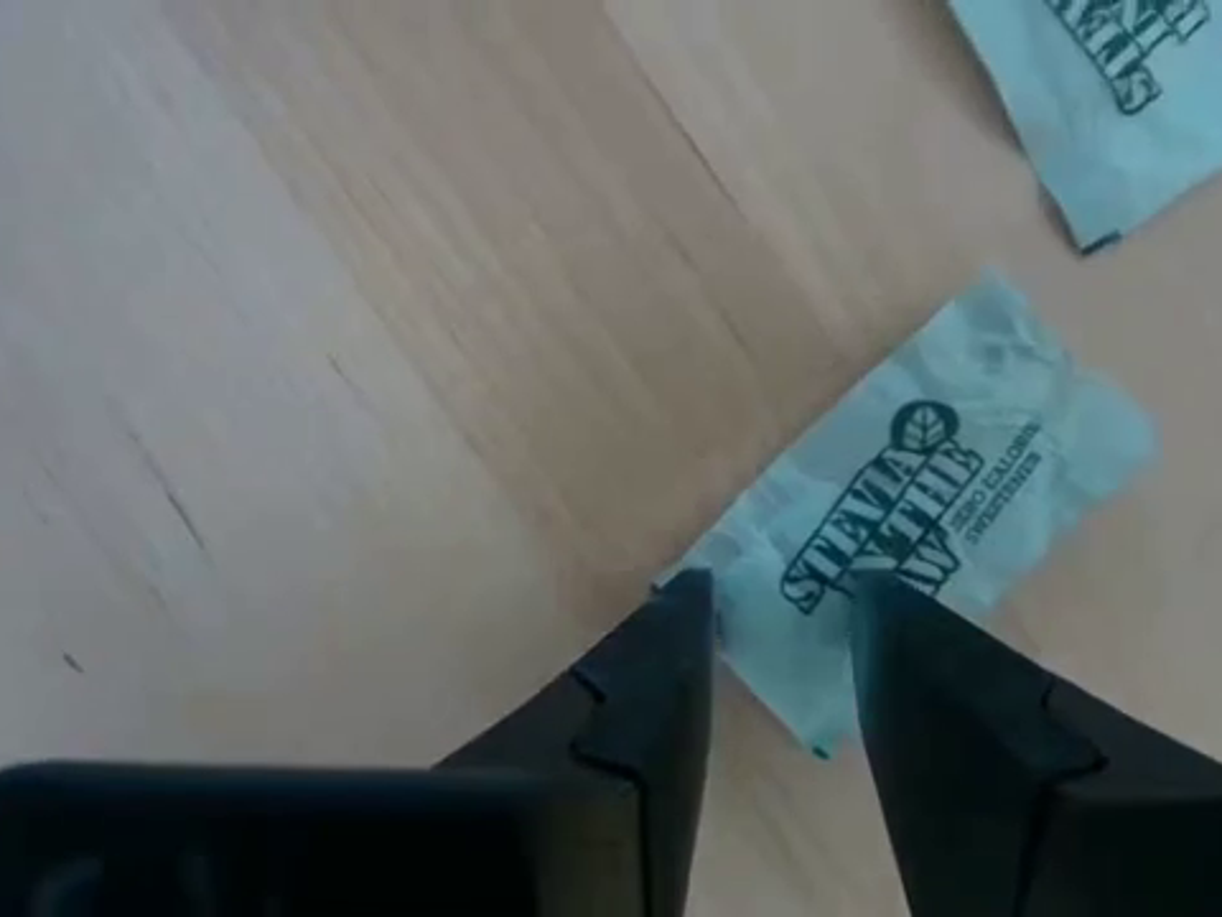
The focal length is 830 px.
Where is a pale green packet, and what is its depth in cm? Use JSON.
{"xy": [943, 485], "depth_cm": 11.2}
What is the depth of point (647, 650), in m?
0.080
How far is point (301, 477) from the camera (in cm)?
10.9
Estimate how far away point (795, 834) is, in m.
0.114
